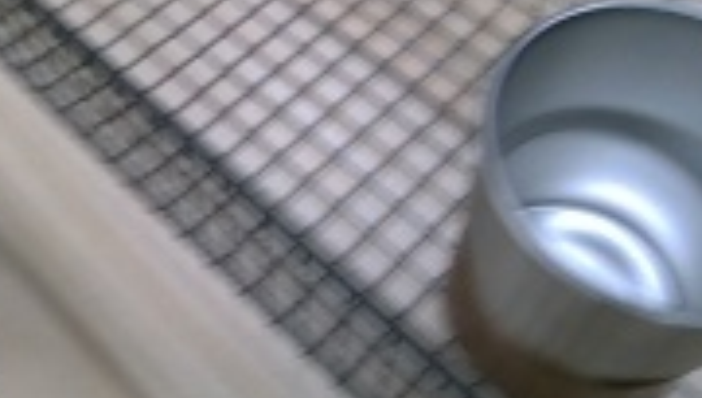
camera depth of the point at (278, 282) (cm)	25.2
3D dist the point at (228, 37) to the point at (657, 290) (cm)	16.1
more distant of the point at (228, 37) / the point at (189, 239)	point at (228, 37)
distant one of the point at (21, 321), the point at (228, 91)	point at (228, 91)
